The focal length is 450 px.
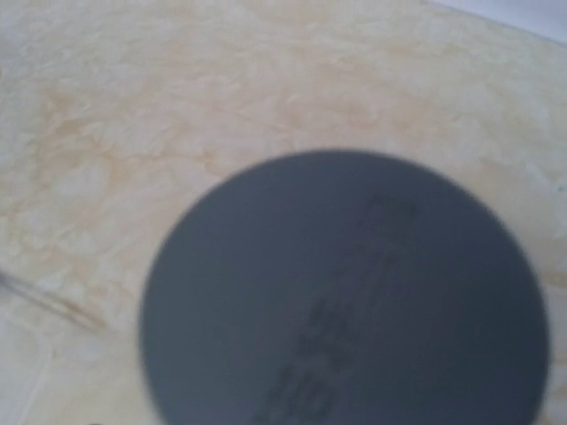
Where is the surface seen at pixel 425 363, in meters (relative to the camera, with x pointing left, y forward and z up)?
(-0.017, 0.050, -0.018)

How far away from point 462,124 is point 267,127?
0.341 feet

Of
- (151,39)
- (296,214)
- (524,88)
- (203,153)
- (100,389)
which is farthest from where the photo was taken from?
(151,39)

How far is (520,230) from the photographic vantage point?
0.188m

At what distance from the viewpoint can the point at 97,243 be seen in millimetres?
184

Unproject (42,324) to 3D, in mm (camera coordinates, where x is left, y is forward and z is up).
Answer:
(92, 162, -44)

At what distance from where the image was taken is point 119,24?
289 millimetres

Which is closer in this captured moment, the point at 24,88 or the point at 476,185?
the point at 476,185

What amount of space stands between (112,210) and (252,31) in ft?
0.504

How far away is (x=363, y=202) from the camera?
2.38 inches

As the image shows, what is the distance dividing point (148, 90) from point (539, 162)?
0.702 feet

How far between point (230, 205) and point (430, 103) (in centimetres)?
20.7

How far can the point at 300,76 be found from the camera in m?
0.250

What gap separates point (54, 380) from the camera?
5.88 inches

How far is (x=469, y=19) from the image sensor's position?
29.5 centimetres

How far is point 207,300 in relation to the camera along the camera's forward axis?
5.3 centimetres

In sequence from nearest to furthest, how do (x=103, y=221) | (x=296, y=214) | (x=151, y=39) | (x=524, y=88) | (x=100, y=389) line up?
(x=296, y=214), (x=100, y=389), (x=103, y=221), (x=524, y=88), (x=151, y=39)

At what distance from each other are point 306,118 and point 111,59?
0.132 m

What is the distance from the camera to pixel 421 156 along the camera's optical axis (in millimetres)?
214

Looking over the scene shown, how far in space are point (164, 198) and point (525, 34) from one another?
0.273 meters

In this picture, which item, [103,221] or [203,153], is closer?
[103,221]

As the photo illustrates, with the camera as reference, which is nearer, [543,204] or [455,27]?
[543,204]

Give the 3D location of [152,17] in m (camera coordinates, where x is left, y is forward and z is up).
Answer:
(0.088, 0.293, 0.136)
